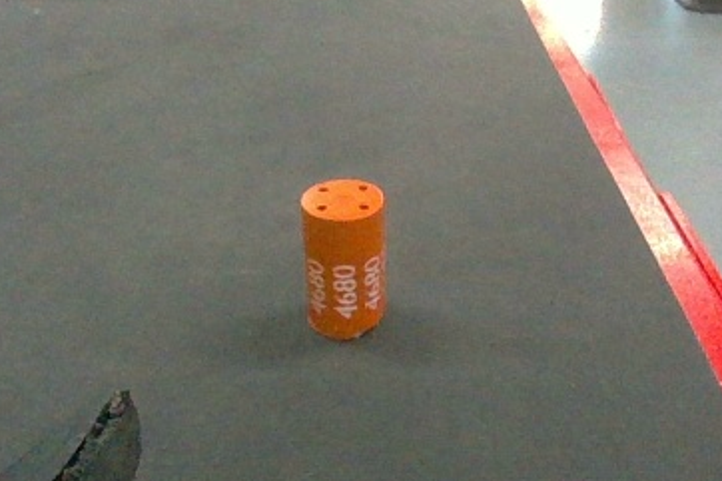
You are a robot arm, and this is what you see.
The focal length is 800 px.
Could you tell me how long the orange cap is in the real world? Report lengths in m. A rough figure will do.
0.09
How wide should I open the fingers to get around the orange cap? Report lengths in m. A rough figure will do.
0.04
